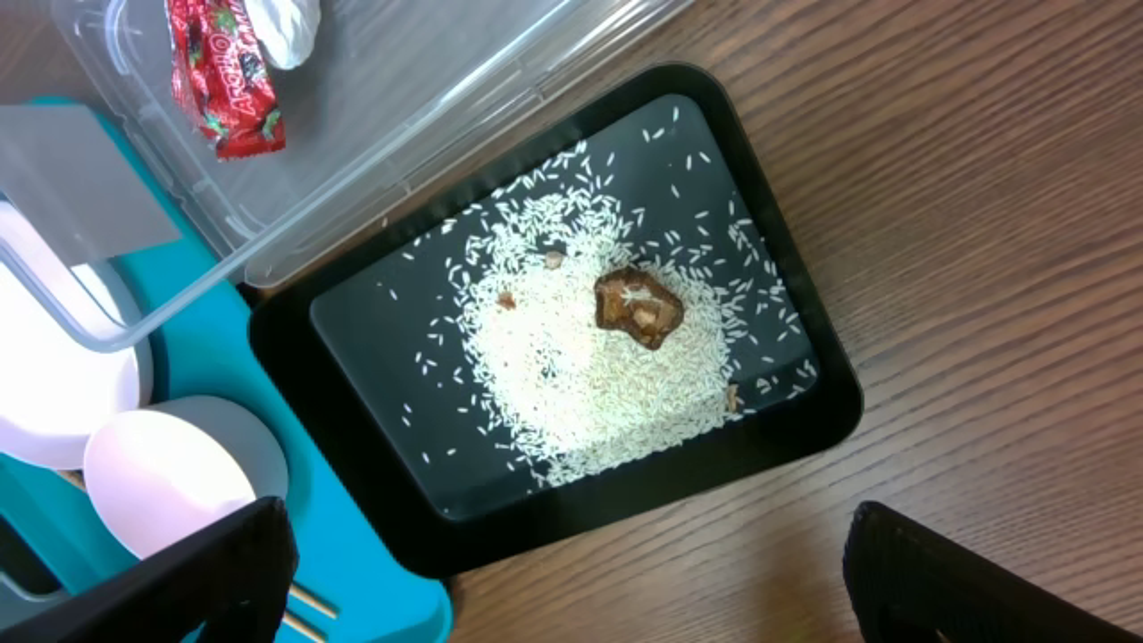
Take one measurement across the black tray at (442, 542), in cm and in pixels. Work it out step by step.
True span ~ 19.6 cm
Opposite edges: (468, 178), (635, 512)
Span in the image = sqrt((635 - 468)**2 + (512 - 178)**2) = 373 px
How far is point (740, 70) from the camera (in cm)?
26.0
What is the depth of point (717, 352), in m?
0.300
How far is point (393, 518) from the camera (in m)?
0.346
